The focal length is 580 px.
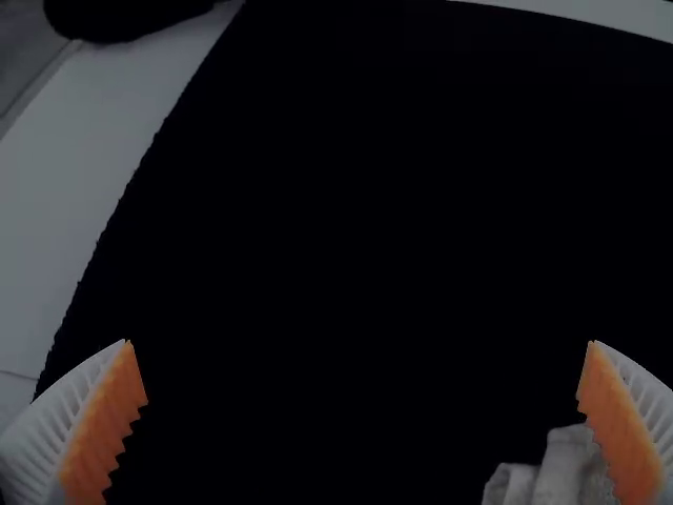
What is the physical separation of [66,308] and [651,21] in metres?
0.83

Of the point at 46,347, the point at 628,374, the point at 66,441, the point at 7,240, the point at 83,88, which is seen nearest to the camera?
the point at 66,441

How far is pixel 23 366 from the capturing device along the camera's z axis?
29.8 centimetres

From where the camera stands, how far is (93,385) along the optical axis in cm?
10.5

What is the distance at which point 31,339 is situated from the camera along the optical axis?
31.1 cm

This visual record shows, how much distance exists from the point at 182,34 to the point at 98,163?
249 millimetres

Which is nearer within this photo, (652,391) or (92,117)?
(652,391)

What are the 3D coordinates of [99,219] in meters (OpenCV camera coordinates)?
(-0.196, -0.032, 0.383)

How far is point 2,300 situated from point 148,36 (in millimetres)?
401

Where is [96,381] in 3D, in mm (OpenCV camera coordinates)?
(-56, 25, 106)

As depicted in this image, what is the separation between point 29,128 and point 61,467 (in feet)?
1.68

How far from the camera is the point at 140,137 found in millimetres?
452

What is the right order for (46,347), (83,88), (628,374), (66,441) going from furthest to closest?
(83,88), (46,347), (628,374), (66,441)

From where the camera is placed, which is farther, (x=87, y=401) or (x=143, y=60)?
(x=143, y=60)

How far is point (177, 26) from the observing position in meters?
0.61

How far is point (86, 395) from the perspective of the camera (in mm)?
102

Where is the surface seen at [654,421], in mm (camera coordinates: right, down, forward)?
(57, 31, 97)

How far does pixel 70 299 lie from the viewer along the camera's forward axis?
0.33 m

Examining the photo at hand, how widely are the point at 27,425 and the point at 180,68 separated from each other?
520mm

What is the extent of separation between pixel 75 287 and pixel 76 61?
375 millimetres

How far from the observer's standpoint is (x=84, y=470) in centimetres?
9.0

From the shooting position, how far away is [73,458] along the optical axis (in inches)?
3.41

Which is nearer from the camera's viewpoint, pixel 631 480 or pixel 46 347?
pixel 631 480
